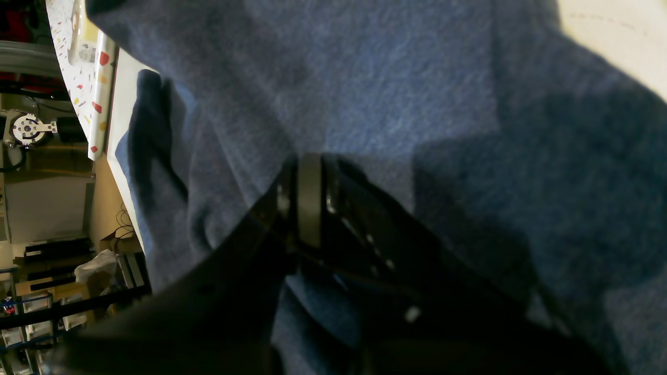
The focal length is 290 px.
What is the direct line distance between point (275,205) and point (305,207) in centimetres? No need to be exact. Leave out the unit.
1

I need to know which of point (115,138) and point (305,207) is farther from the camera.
point (115,138)

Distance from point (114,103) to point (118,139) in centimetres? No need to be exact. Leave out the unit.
4

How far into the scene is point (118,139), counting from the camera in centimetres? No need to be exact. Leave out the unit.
33

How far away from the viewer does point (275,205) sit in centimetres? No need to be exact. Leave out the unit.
8

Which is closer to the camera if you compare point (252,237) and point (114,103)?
point (252,237)

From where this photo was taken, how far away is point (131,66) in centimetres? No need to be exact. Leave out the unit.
29

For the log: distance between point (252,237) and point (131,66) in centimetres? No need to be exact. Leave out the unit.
31

